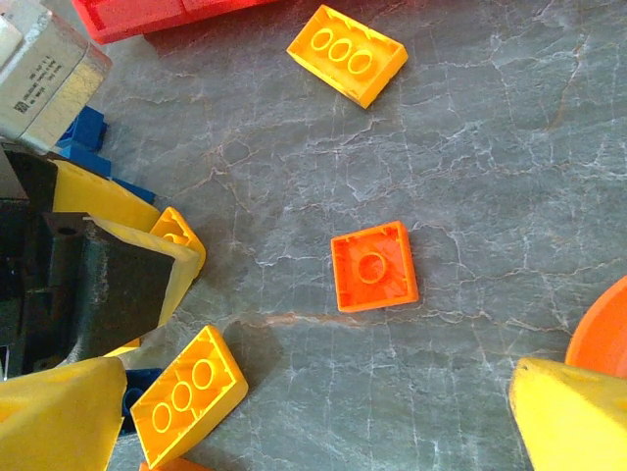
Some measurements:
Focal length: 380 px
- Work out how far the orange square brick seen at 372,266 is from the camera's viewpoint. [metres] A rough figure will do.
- Around 0.16 metres
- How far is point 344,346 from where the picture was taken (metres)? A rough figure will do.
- Around 0.17 metres
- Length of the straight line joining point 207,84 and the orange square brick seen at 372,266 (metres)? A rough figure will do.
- Around 0.19 metres
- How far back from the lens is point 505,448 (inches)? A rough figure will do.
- Around 5 inches
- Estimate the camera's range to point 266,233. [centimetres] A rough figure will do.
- Around 21 centimetres
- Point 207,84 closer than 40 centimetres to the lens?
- Yes
